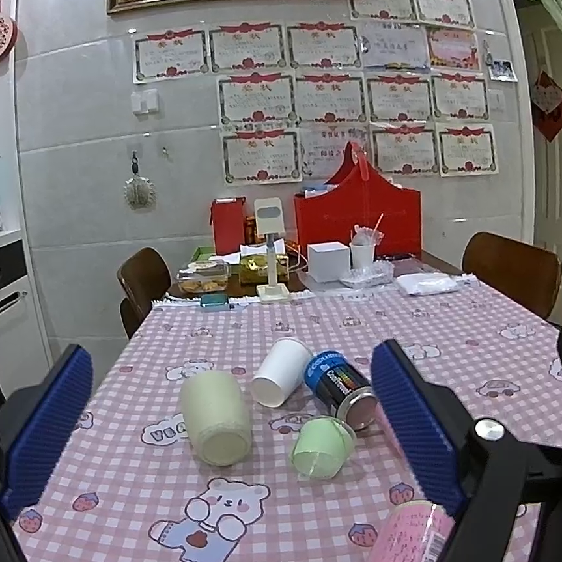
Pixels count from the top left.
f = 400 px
Operator: How far off is the white paper cup at pixel (279, 375) from whoever took this picture?
Robot: around 20.0 inches
Operator: width of the white paper cup at pixel (279, 375)?
Robot: around 2.3 inches
